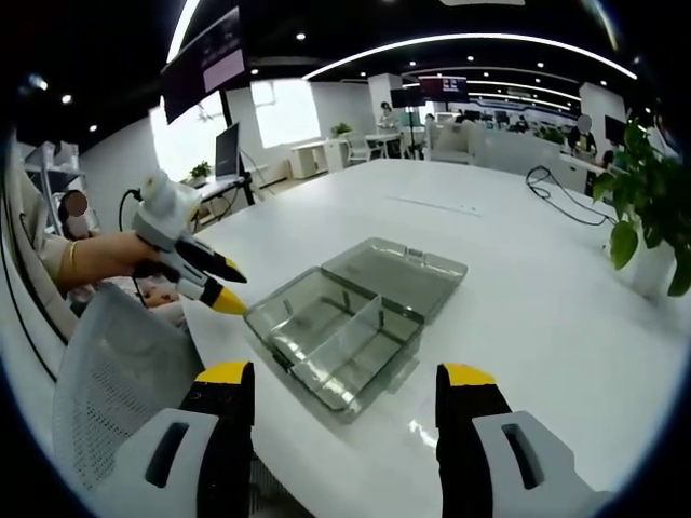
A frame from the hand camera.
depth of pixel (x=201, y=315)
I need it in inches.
The depth is 12.5 in.
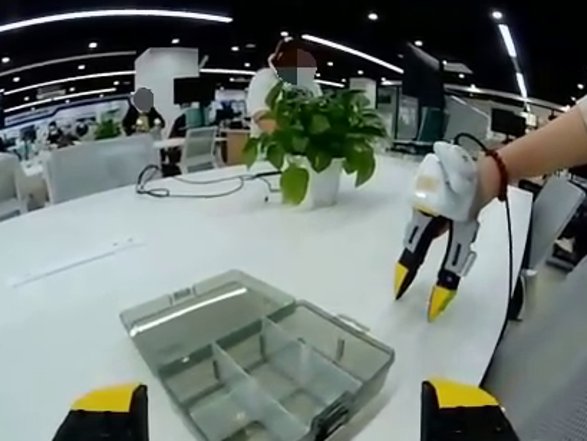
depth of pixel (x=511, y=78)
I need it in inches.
The depth is 169.6 in.
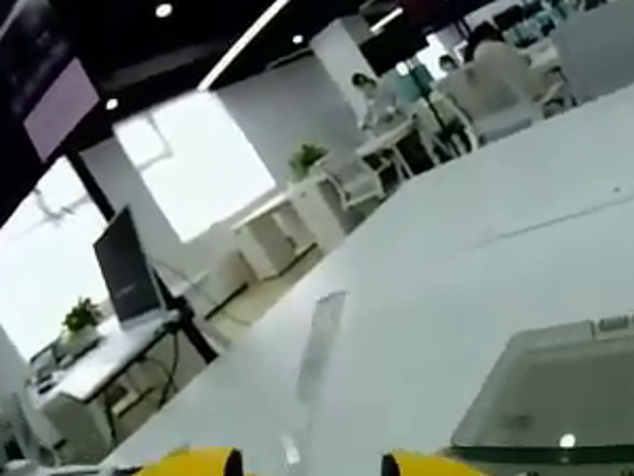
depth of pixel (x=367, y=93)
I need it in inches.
The depth is 173.0 in.
